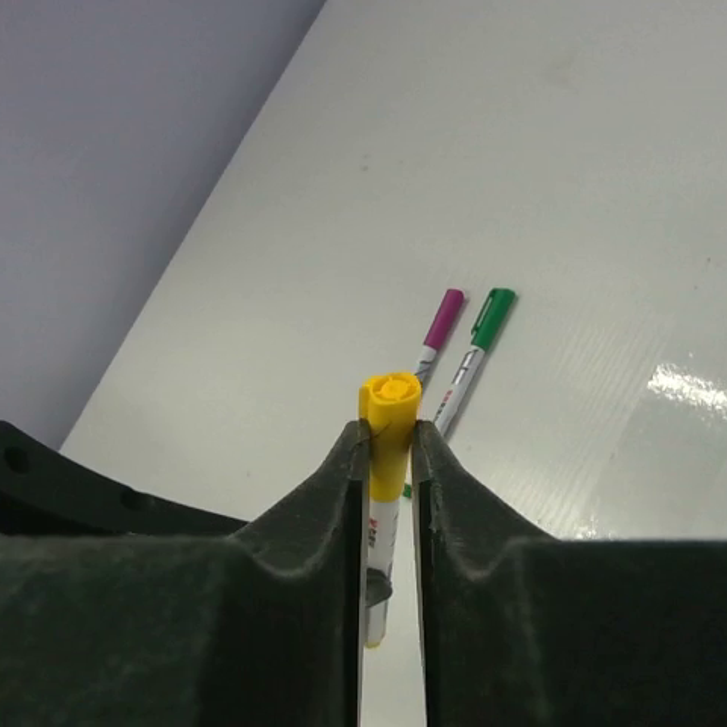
How much does the wrist need to advance for the fingertips to be even with the purple-capped pen seen at (449, 311), in centimeters? Answer in JSON.
Answer: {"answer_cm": 18.9}
Out of the green pen seen at (499, 302) and the yellow cap, which is closer to the end effector? Answer in JSON.
Answer: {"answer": "yellow cap"}
Must the jaws be moved left so they line up with the purple-capped pen seen at (449, 311)? Answer in JSON.
Answer: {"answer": false}
